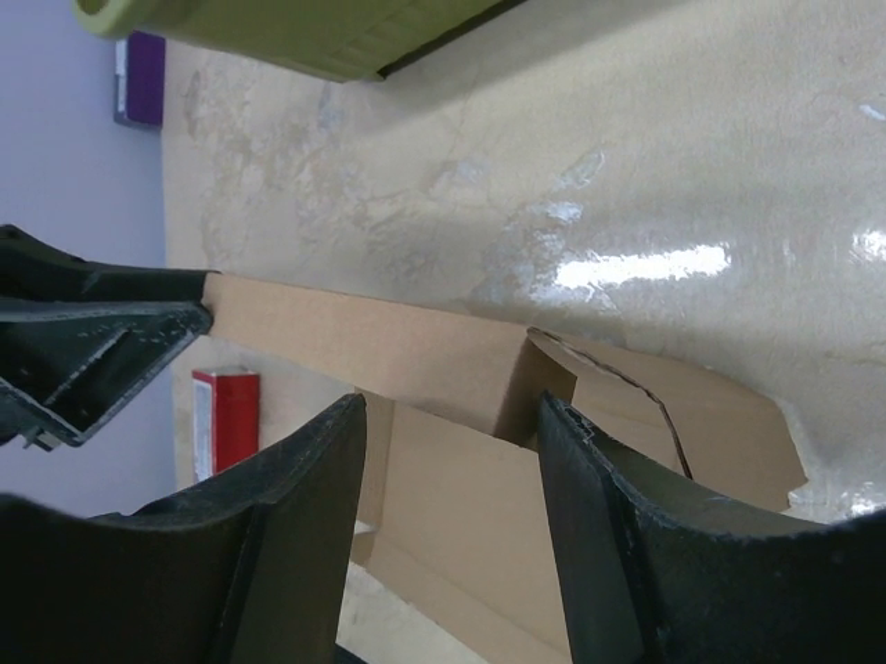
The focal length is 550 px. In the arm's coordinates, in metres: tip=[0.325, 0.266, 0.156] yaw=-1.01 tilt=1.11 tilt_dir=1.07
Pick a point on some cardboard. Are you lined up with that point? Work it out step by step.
Cardboard: at (453, 536)
Spot straight below the gripper: (448, 405)
Error right in the image ≈ -0.136 m
Error up in the image ≈ -0.100 m
Image right, in the arm's axes = (cos(yaw), sin(yaw)) = (cos(-1.01), sin(-1.01)) = (0.532, -0.847)
Image up, in the arm's axes = (-sin(yaw), cos(yaw)) = (0.847, 0.532)
Move = error right * image right + error up * image up = -0.136 * (0.532, -0.847) + (-0.100) * (0.847, 0.532) = (-0.157, 0.062) m
New position = tip + move = (0.325, 0.266) + (-0.157, 0.062) = (0.168, 0.328) m
Distance to move = sqrt((-0.157)^2 + 0.062^2) = 0.169 m
Lined up (within 0.02 m)? 0.169 >= 0.02, so no
